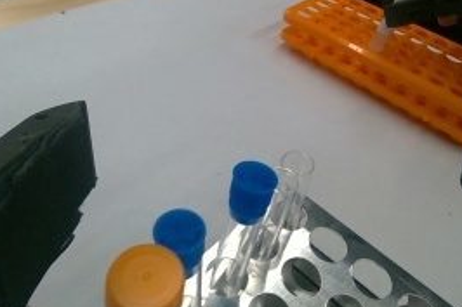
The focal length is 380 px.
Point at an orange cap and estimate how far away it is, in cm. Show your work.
Position in the image: (145, 285)
Opposite edges: (106, 280), (183, 280)
Apparent span = 183 - 106 = 77 px
Physical span ~ 1.9 cm
Depth = focal length * physical span / apparent span = 380 * 1.9 / 77 = 9.4 cm
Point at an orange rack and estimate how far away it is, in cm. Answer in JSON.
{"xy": [431, 77], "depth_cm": 37.2}
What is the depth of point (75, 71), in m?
0.363
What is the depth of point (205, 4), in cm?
51.5
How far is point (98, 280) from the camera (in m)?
0.222
